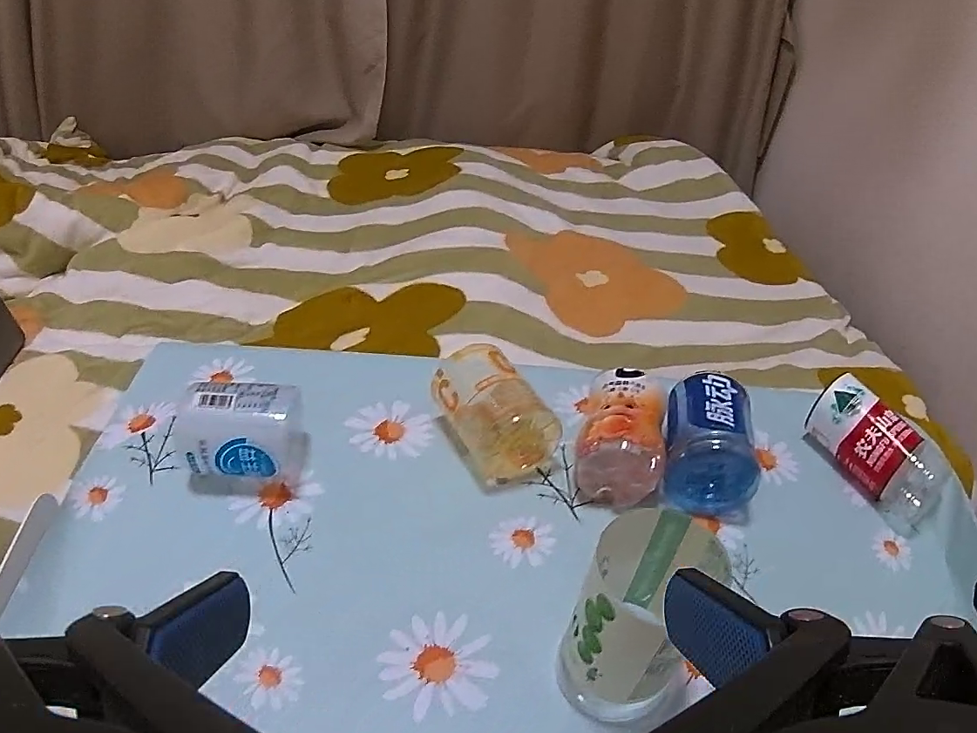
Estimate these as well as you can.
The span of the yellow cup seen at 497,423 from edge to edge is 6.3 centimetres.
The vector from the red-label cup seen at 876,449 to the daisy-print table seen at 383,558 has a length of 36.6 centimetres.
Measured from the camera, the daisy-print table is 37.8 centimetres away.
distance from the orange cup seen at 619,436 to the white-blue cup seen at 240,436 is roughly 22.9 centimetres
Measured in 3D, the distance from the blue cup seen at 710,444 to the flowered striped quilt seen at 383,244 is 73.9 centimetres.
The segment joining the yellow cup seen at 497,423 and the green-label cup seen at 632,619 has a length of 17.7 centimetres.
